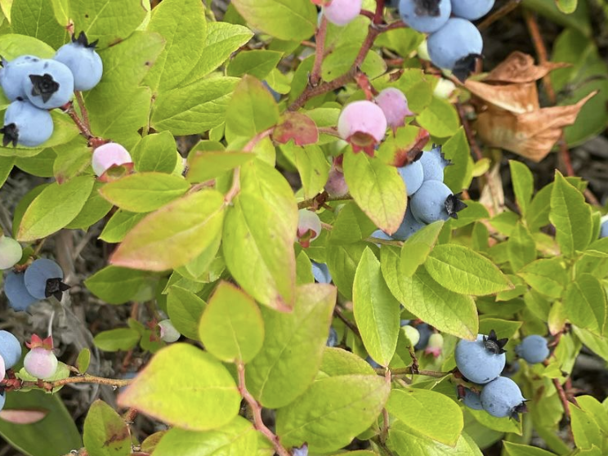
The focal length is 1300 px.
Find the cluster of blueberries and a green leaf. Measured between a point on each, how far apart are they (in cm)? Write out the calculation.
Cluster of blueberries: pixel (44, 89), depth ≈ 20.3 cm
Green leaf: pixel (263, 235), depth ≈ 19.6 cm
Gap across the image ≈ 4.1 cm
Depth gap = 20.3 − 19.6 = 0.7 cm
Distance = √(gap across the image² + depth gap²) = √(4.1² + 0.7²) = 4.2 cm
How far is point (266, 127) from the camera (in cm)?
20.4
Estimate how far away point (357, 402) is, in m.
0.207
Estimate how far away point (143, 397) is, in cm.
18.3
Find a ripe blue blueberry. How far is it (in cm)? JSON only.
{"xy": [456, 46], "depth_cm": 19.4}
